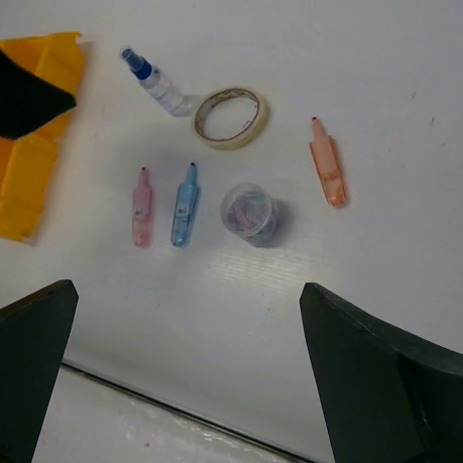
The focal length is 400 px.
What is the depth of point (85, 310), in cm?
56.5
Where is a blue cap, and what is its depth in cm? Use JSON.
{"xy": [139, 66], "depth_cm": 46.6}
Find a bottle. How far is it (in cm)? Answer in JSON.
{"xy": [153, 80], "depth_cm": 48.7}
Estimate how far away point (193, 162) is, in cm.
52.7
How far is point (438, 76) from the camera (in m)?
0.419
